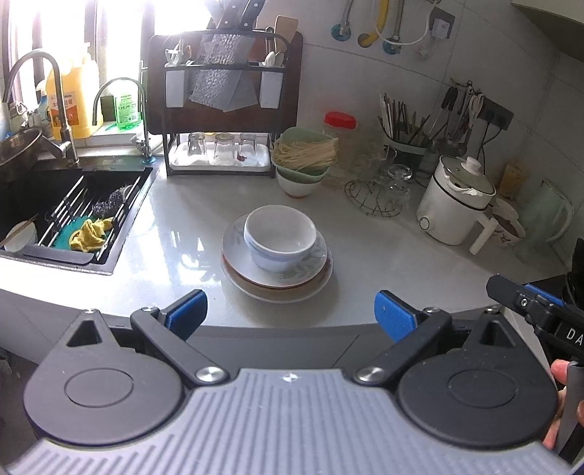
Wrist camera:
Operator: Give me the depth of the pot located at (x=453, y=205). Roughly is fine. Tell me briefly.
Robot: The distance from the camera to the pot located at (x=453, y=205) is 59 cm.
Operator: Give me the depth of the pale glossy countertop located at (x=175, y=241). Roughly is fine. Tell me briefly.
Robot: The distance from the camera to the pale glossy countertop located at (x=175, y=241) is 52 cm.
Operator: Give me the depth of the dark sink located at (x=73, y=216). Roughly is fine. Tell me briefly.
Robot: The distance from the camera to the dark sink located at (x=73, y=216) is 61 cm.
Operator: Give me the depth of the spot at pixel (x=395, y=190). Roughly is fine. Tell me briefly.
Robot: The distance from the camera to the spot at pixel (x=395, y=190) is 66 cm.
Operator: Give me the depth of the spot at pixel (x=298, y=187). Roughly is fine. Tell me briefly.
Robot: The distance from the camera to the spot at pixel (x=298, y=187) is 64 cm.
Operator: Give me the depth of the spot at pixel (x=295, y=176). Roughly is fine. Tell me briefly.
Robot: The distance from the camera to the spot at pixel (x=295, y=176) is 62 cm.
